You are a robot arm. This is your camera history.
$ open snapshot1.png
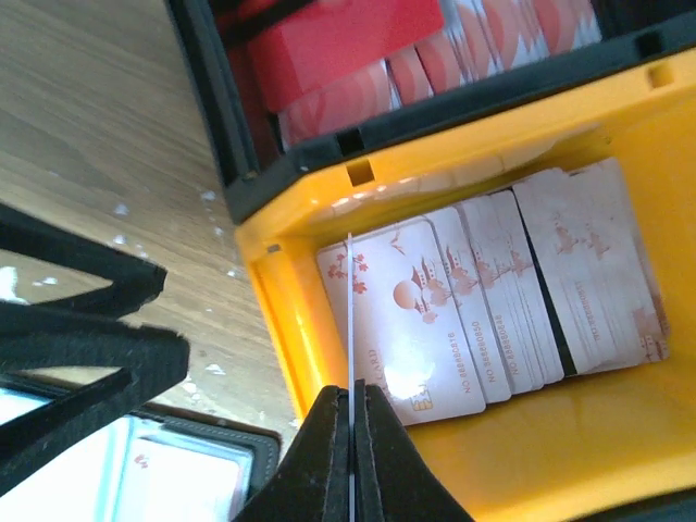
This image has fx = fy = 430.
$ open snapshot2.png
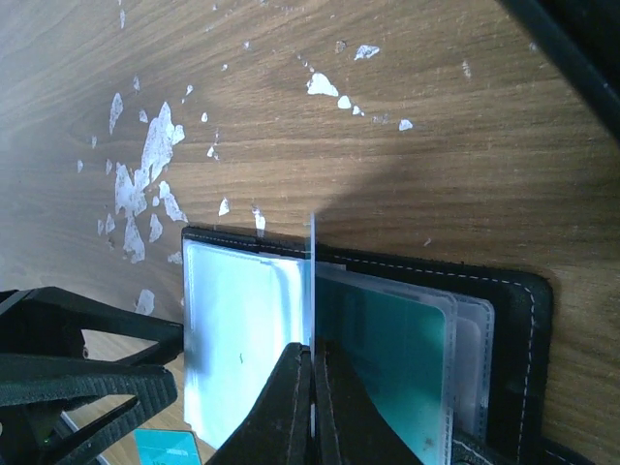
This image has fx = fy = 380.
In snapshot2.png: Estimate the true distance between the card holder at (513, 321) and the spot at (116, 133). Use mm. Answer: That's roughly 234 mm.
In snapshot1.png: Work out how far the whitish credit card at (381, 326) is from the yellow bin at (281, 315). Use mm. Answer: About 46 mm, straight-line.
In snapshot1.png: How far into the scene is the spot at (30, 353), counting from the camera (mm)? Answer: Around 92 mm.
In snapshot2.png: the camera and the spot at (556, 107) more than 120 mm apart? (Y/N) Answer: N.
